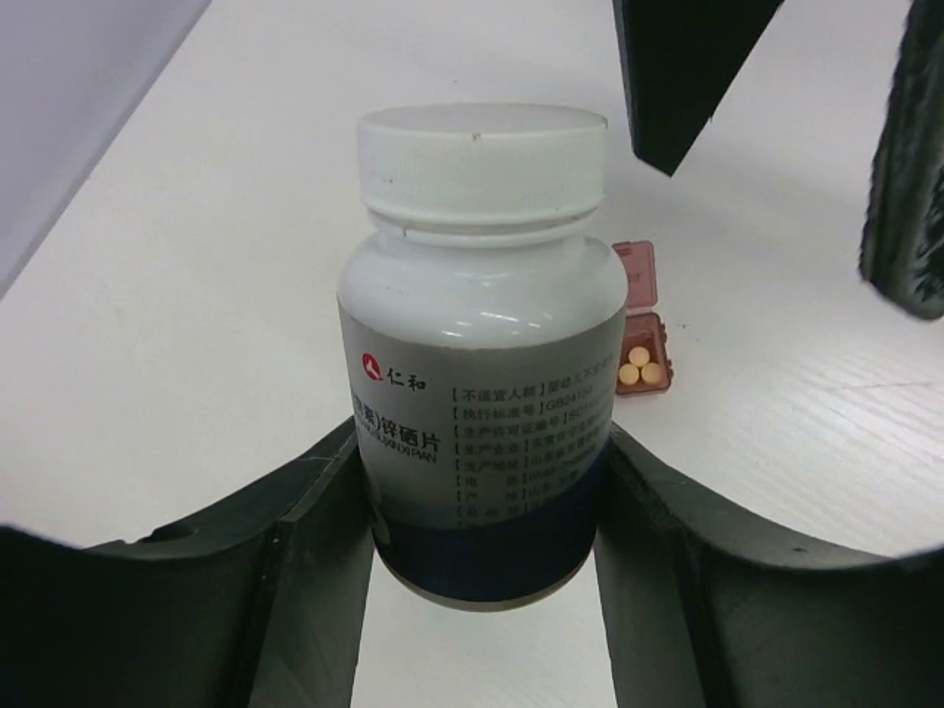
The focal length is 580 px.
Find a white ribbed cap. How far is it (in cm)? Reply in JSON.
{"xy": [463, 162], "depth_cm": 7.4}
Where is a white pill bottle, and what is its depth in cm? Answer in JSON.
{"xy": [480, 301], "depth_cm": 8.0}
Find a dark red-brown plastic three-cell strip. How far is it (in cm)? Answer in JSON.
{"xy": [643, 332], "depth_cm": 28.2}
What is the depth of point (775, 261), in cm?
28.7
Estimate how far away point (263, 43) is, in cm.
41.9
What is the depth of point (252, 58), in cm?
41.9
